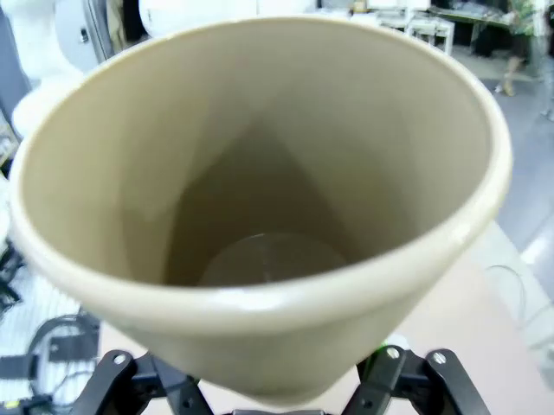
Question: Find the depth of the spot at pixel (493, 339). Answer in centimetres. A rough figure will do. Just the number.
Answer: 33

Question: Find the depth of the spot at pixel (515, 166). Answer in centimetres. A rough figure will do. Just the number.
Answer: 185

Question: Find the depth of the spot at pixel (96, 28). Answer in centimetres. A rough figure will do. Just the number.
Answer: 277

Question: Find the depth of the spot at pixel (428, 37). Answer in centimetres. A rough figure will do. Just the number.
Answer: 257

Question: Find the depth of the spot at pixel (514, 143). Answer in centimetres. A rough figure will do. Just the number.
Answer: 205

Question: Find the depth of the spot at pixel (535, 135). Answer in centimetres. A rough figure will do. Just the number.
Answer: 213

